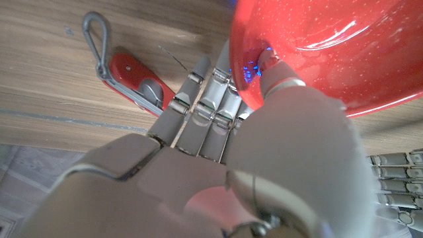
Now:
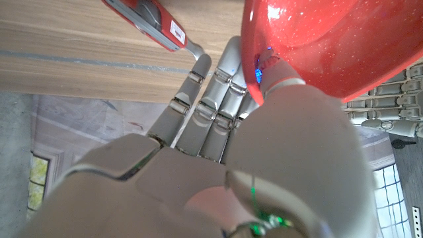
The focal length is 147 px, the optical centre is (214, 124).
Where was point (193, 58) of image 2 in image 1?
hidden
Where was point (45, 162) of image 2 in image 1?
out of view
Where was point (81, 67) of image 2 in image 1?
[72, 125]
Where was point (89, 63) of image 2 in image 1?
[81, 123]
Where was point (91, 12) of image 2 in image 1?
[92, 85]
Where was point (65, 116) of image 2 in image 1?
[40, 171]
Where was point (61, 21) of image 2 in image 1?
[60, 89]
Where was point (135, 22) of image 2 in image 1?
[134, 100]
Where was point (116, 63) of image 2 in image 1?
[110, 125]
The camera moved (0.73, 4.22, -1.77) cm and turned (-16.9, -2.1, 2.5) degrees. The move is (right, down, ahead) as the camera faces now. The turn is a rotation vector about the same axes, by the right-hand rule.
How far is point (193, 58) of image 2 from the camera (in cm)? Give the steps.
Match in image 1: hidden, so can't triangulate
Estimated depth ~ 29.5 cm
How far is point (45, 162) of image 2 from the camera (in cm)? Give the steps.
Match in image 1: out of view, so can't triangulate
Estimated depth ~ 49.6 cm
